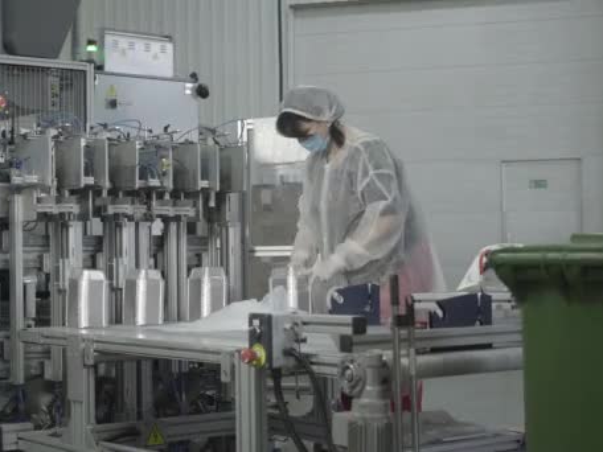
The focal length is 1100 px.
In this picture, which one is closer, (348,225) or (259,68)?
(348,225)

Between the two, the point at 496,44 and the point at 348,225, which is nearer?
the point at 348,225

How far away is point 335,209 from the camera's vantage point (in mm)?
4738

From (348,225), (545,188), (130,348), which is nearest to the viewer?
(130,348)

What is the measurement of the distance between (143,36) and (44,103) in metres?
0.81

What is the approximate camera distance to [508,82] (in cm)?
753

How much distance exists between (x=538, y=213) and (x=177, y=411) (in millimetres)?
3420

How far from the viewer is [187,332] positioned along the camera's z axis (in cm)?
403

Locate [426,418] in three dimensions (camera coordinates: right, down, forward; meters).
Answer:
(0.45, 0.70, 4.03)

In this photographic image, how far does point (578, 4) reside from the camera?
24.3 ft

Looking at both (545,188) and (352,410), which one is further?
(545,188)

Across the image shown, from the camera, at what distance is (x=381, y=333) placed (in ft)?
10.2

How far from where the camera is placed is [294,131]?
188 inches

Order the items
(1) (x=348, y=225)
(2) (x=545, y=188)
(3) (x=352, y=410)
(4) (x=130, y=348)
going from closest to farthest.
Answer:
(3) (x=352, y=410)
(4) (x=130, y=348)
(1) (x=348, y=225)
(2) (x=545, y=188)

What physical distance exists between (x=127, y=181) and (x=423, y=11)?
3490mm

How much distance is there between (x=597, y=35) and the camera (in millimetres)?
7381

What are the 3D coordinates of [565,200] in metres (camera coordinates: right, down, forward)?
(1.75, -0.17, 7.41)

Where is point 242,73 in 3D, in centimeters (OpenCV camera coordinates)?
(-41, -107, 775)

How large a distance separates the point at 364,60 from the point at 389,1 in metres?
0.43

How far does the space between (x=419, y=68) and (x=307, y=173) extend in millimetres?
3002

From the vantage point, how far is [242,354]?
3111mm

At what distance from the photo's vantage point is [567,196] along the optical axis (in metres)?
7.40

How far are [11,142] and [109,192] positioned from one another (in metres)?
0.48
